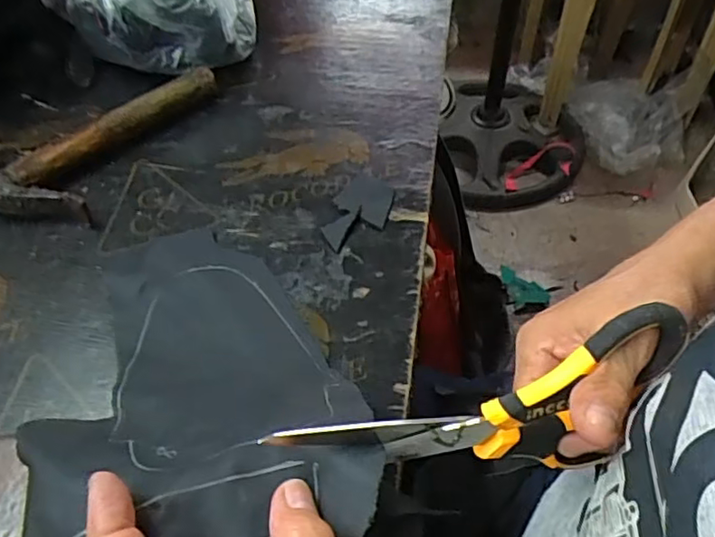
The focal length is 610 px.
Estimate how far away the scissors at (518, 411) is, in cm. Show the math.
Opposite edges: (260, 444), (667, 303)
Physical span across the line of sight ≈ 19.0 cm
Span in the image = √((667 − 260)² + (444 − 303)²) = 431 px
Depth = focal length × physical span ÷ span in the image = 610 × 19.0 ÷ 431 = 26.9 cm
